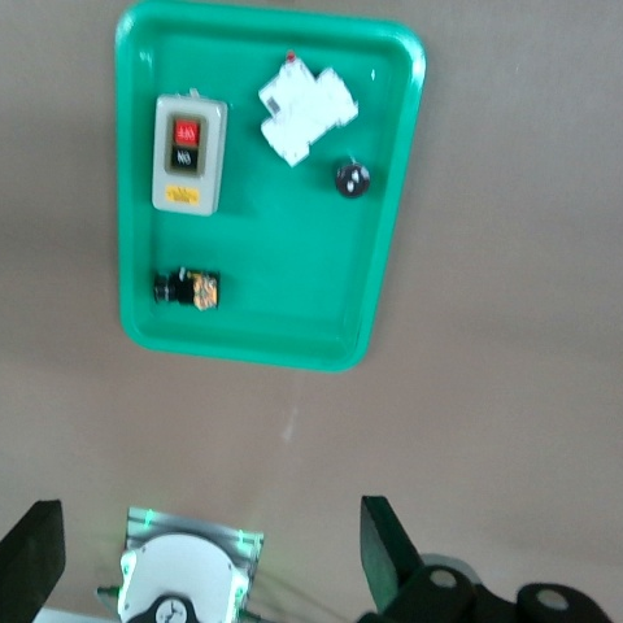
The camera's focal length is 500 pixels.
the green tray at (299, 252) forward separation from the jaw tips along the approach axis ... 0.365 m
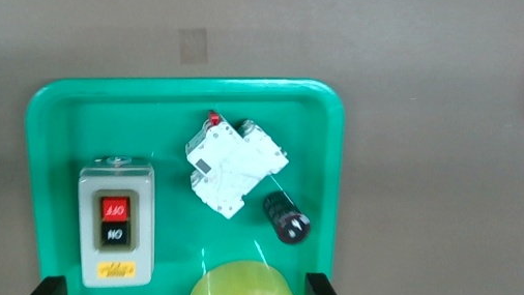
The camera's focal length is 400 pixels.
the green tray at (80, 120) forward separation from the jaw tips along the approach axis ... 0.187 m
